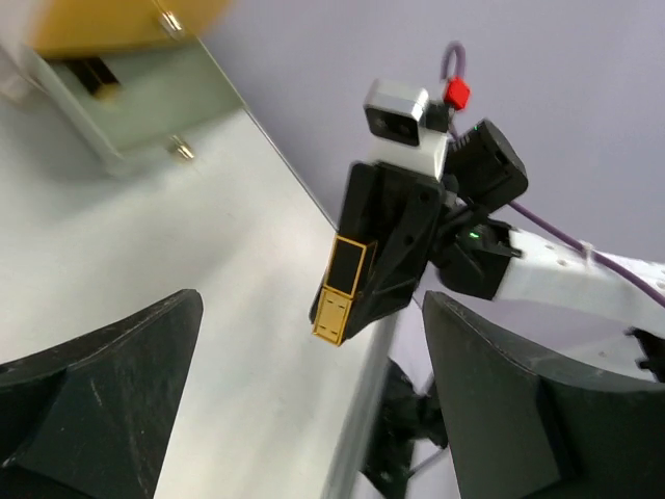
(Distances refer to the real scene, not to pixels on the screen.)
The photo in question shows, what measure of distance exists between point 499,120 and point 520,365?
62.4 cm

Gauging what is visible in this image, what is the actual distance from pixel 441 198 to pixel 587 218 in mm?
516

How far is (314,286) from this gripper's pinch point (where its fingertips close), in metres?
0.45

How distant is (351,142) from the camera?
2.311 feet

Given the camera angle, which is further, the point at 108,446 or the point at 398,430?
the point at 398,430

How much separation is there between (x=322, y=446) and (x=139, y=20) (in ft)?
1.58

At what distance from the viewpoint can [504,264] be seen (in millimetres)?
364

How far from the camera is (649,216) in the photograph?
0.63 meters

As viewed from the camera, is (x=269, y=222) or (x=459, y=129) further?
(x=459, y=129)

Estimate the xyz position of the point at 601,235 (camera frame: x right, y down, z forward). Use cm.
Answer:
(45.9, -3.0, 67.0)

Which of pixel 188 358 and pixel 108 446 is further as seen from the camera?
pixel 188 358

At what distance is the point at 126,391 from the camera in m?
0.10

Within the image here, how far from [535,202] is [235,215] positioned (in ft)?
1.60

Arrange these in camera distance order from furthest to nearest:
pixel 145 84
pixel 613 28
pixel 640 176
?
pixel 640 176, pixel 613 28, pixel 145 84

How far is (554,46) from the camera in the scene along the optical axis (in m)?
0.55

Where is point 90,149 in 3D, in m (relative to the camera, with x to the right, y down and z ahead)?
(-0.235, -0.105, 0.407)

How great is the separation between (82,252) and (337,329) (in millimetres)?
245

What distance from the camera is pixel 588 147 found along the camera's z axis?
1.984 ft

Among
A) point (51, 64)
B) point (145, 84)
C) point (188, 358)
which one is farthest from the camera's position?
point (145, 84)

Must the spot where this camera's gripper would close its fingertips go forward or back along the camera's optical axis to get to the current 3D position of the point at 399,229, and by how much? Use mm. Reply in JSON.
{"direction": "forward", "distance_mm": 142}

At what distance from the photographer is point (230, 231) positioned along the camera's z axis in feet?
1.69

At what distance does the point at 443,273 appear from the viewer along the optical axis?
1.248 feet

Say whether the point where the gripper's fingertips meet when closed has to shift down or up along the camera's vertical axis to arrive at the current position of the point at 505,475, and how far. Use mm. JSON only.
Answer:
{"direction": "down", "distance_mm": 28}

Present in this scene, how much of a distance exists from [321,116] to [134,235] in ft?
1.32

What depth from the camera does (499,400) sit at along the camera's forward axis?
8.4 cm

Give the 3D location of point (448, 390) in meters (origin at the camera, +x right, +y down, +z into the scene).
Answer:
(0.036, 0.040, 0.118)

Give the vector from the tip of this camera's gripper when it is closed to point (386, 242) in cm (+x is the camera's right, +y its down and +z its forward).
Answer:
(5.2, -2.5, 16.0)
